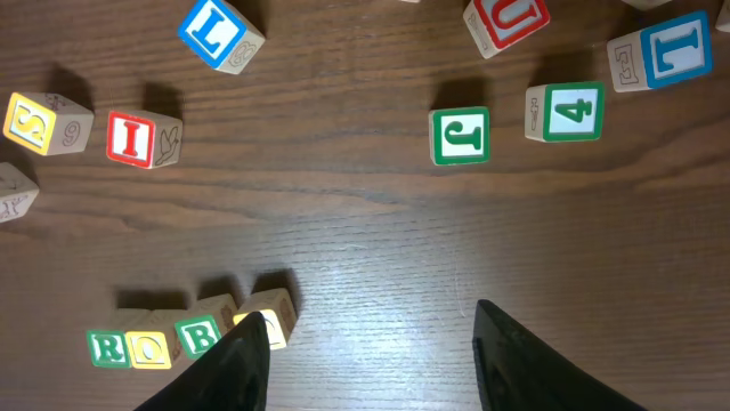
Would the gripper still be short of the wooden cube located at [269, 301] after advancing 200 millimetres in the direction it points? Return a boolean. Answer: False
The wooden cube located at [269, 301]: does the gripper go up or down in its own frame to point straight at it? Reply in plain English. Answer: Move down.
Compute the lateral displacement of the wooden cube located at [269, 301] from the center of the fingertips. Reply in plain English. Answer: 62 millimetres to the left, roughly.
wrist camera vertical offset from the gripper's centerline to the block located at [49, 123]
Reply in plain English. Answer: Jog 23 millimetres up.
